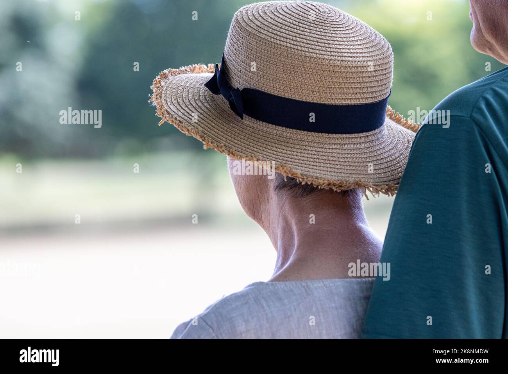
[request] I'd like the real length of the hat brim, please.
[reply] 31.4 centimeters
